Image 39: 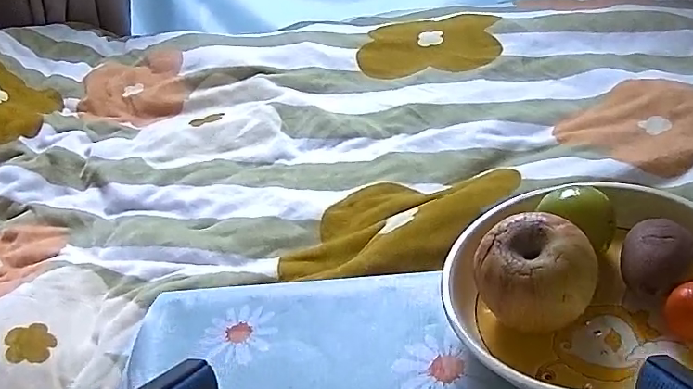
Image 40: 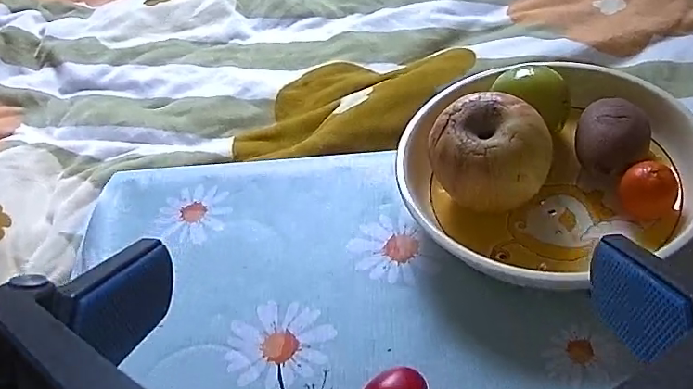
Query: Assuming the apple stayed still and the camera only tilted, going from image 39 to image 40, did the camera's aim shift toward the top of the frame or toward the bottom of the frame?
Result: toward the bottom of the frame
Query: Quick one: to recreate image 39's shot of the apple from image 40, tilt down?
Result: no
